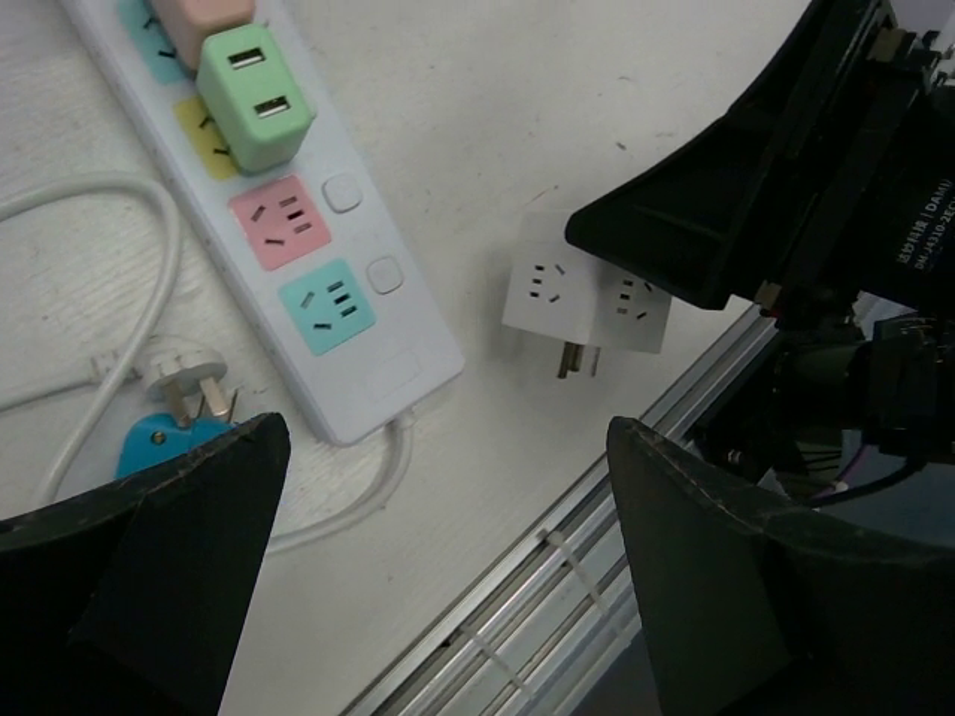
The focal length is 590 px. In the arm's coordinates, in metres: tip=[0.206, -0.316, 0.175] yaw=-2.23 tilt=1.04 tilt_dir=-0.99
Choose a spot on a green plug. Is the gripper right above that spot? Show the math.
Green plug: at (254, 97)
Going straight down, the gripper lands at: (316, 417)
Offset right in the image ≈ -0.038 m
Offset up in the image ≈ 0.115 m
Image right, in the arm's axes = (cos(yaw), sin(yaw)) = (cos(-2.23), sin(-2.23)) = (-0.612, -0.790)
Image up, in the arm's axes = (-sin(yaw), cos(yaw)) = (0.790, -0.612)
Move = offset right * image right + offset up * image up = -0.038 * (-0.612, -0.790) + 0.115 * (0.790, -0.612) = (0.114, -0.040) m
New position = tip + move = (0.206, -0.316) + (0.114, -0.040) = (0.320, -0.356) m
Length of the move = sqrt(0.114^2 + (-0.040)^2) = 0.121 m
Lined up (within 0.02 m)? 0.121 >= 0.02, so no
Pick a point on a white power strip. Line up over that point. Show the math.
White power strip: at (314, 260)
Going straight down, the gripper lands at: (316, 417)
Offset right in the image ≈ -0.004 m
Offset up in the image ≈ 0.070 m
Image right, in the arm's axes = (cos(yaw), sin(yaw)) = (cos(-2.23), sin(-2.23)) = (-0.612, -0.790)
Image up, in the arm's axes = (-sin(yaw), cos(yaw)) = (0.790, -0.612)
Move = offset right * image right + offset up * image up = -0.004 * (-0.612, -0.790) + 0.070 * (0.790, -0.612) = (0.058, -0.040) m
New position = tip + move = (0.206, -0.316) + (0.058, -0.040) = (0.264, -0.356) m
Length of the move = sqrt(0.058^2 + (-0.040)^2) = 0.070 m
Lined up to begin with (within 0.02 m)? 0.070 >= 0.02, so no
